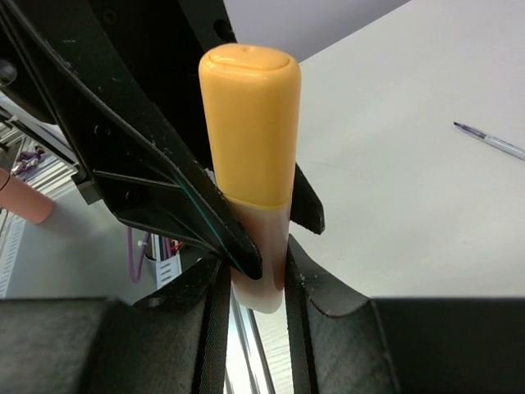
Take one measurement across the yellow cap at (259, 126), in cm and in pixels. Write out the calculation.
True size ≈ 2.1 cm
Edges: (207, 123), (296, 129)
Size in pixels = √((296 - 207)² + (129 - 123)²) = 89 px
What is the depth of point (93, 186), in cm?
14.1
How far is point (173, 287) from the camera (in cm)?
8.8
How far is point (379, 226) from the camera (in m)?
0.389
